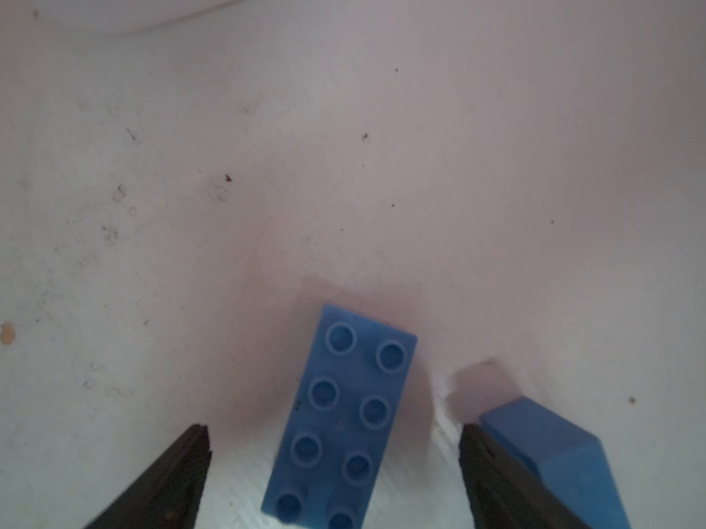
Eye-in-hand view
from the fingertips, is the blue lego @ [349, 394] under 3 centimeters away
yes

